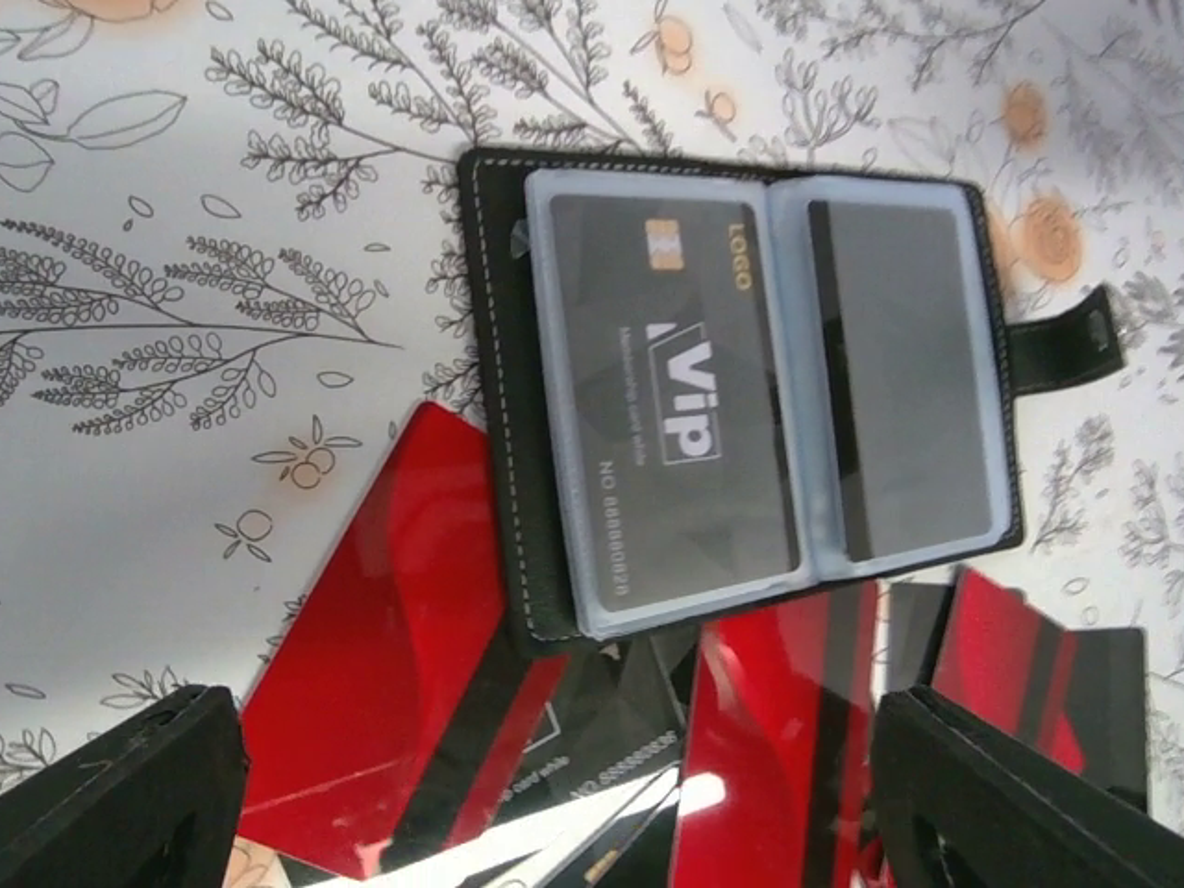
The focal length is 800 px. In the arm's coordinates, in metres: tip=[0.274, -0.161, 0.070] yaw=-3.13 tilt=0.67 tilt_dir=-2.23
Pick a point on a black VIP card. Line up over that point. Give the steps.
Black VIP card: pixel (687, 485)
Going straight down, the gripper lands at: (410, 644)
Error right in the picture ~ 0.057 m
Error up in the picture ~ 0.030 m
Picture right, in the arm's axes = (cos(yaw), sin(yaw)) = (cos(-3.13), sin(-3.13)) = (-1.000, -0.012)
Picture up, in the arm's axes = (-sin(yaw), cos(yaw)) = (0.012, -1.000)
Move = error right * picture right + error up * picture up = 0.057 * (-1.000, -0.012) + 0.030 * (0.012, -1.000) = (-0.057, -0.031) m
New position = tip + move = (0.274, -0.161) + (-0.057, -0.031) = (0.217, -0.192) m
Distance to move = sqrt((-0.057)**2 + (-0.031)**2) = 0.065 m
Already lined up (within 0.02 m)? 0.065 >= 0.02, so no
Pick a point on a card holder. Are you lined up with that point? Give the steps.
Card holder: pixel (1046, 356)
Going straight down, the gripper lands at: (410, 644)
Error right in the picture ~ 0.180 m
Error up in the picture ~ 0.067 m
Picture right, in the arm's axes = (cos(yaw), sin(yaw)) = (cos(-3.13), sin(-3.13)) = (-1.000, -0.012)
Picture up, in the arm's axes = (-sin(yaw), cos(yaw)) = (0.012, -1.000)
Move = error right * picture right + error up * picture up = 0.180 * (-1.000, -0.012) + 0.067 * (0.012, -1.000) = (-0.179, -0.069) m
New position = tip + move = (0.274, -0.161) + (-0.179, -0.069) = (0.095, -0.230) m
Distance to move = sqrt((-0.179)**2 + (-0.069)**2) = 0.192 m
Lined up (within 0.02 m)? 0.192 >= 0.02, so no
